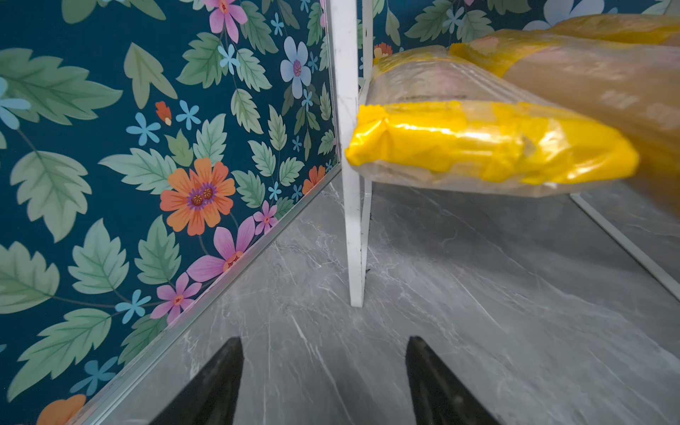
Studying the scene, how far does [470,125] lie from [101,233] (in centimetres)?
31.9

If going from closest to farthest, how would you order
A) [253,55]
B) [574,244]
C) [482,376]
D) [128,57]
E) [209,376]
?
1. [209,376]
2. [482,376]
3. [128,57]
4. [574,244]
5. [253,55]

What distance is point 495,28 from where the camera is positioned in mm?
382

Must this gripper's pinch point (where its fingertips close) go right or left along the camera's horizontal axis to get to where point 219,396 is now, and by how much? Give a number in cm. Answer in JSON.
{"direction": "left", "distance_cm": 3.2}

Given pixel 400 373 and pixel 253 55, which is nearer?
pixel 400 373

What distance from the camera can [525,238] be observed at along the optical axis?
0.933 ft

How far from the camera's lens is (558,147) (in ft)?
0.237

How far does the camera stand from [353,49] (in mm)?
118

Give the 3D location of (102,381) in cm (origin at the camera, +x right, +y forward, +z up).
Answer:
(-24.1, 25.5, -16.9)

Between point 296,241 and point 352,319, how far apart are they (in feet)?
0.447

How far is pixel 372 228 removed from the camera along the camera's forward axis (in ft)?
1.095

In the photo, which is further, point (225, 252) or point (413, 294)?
point (225, 252)

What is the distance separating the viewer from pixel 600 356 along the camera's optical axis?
0.184 meters

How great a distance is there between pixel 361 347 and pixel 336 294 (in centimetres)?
5.9

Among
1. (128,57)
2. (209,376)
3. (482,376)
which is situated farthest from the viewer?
(128,57)

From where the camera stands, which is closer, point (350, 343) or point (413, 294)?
point (350, 343)

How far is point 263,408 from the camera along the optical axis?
7.24 inches

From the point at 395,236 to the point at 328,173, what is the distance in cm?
30.8

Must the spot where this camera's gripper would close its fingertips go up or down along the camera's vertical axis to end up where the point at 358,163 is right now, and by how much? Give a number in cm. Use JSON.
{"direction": "up", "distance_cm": 6.8}

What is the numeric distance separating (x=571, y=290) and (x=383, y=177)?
0.870 ft

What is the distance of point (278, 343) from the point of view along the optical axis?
223 millimetres

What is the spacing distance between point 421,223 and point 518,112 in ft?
0.866

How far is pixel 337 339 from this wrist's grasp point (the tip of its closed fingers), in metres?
0.137

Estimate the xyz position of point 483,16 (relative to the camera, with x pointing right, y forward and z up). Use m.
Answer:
(0.254, 0.382, 0.298)

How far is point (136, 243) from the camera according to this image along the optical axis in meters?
0.265

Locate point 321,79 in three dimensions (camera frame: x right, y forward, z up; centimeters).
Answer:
(-1.1, 50.3, 26.8)

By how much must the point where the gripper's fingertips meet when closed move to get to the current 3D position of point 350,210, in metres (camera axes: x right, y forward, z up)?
(0.018, 0.081, 0.053)
